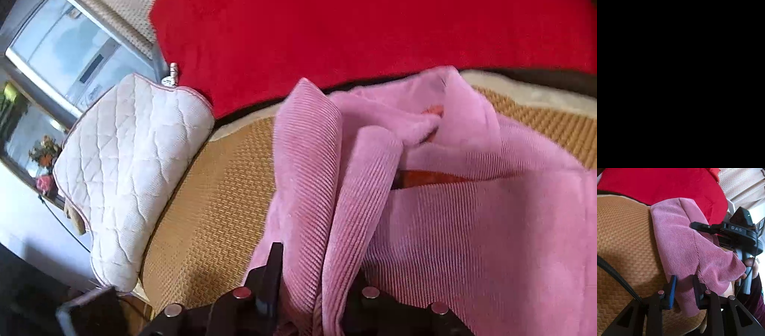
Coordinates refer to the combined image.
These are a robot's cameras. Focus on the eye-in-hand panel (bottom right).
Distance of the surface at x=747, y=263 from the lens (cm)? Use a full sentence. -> From the lens, the surface at x=747, y=263 is about 12.1 cm away.
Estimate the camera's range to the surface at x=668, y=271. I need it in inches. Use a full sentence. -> From the viewpoint of this photo, the surface at x=668, y=271 is 5.0 in away.
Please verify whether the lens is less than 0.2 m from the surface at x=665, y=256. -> yes
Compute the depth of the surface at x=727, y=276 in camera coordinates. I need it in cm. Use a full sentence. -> The surface at x=727, y=276 appears at a camera distance of 11.7 cm.
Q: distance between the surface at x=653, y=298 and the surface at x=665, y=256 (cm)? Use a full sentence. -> The vector from the surface at x=653, y=298 to the surface at x=665, y=256 has a length of 7.7 cm.
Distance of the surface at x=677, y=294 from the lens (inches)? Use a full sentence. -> The surface at x=677, y=294 has a depth from the camera of 4.7 in.
